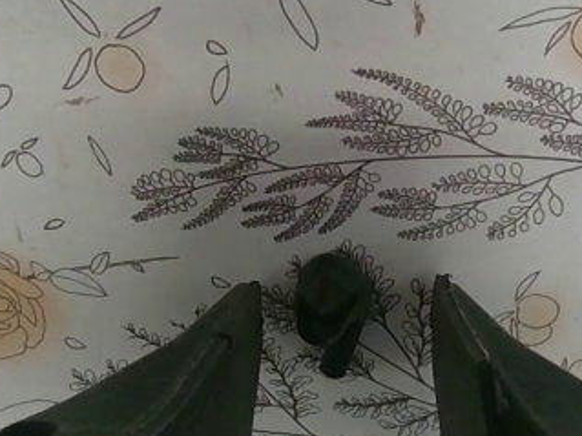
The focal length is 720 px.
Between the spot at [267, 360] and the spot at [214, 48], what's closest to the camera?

spot at [214, 48]

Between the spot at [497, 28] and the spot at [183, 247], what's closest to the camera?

spot at [497, 28]

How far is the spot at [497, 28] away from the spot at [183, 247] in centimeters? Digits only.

7.6

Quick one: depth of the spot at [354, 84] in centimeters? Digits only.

13.4

